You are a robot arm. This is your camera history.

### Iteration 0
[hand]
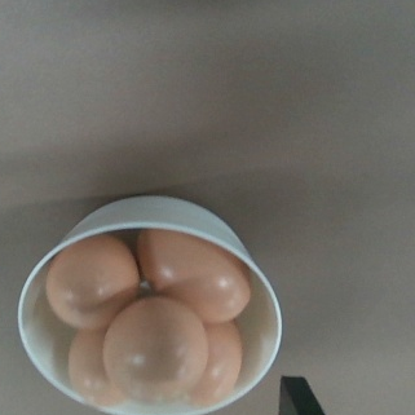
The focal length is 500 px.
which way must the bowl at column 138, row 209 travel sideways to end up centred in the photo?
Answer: right

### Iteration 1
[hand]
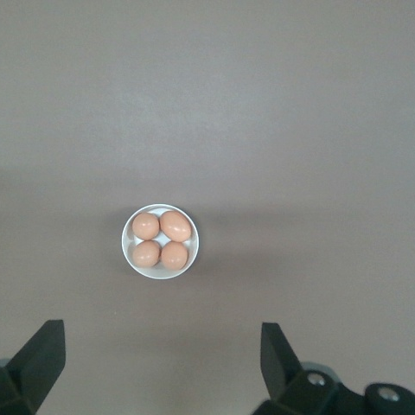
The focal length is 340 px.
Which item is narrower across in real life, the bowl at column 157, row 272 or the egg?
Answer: the egg
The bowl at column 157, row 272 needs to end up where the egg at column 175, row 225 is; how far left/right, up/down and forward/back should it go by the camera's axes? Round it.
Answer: right by 3 centimeters, then up by 8 centimeters, then back by 2 centimeters

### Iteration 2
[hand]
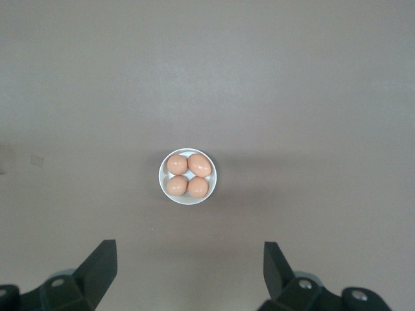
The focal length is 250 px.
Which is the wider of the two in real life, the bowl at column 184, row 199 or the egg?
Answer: the bowl
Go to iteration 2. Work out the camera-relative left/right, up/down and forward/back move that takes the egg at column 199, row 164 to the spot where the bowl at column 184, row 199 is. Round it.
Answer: left by 3 centimeters, then down by 7 centimeters, then forward by 2 centimeters
